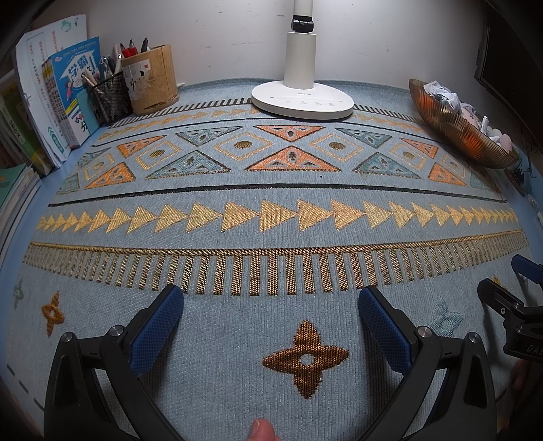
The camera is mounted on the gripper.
The real-world distance between point (x=306, y=365) and point (x=120, y=210) is approximately 18 centimetres.
A straight line from point (x=123, y=161) to point (x=212, y=298) would be 20 centimetres long.
In the real scene, point (x=168, y=240) and point (x=365, y=234) are separated by 14 centimetres, point to point.
In camera coordinates, point (x=212, y=298) has a depth of 11 centimetres.
From the viewpoint of this photo, point (x=306, y=365) is 9 centimetres away.
Seen from the camera, of point (x=365, y=234) and point (x=123, y=161) the further one is point (x=123, y=161).
The distance from the camera to point (x=168, y=240) is 13 centimetres.
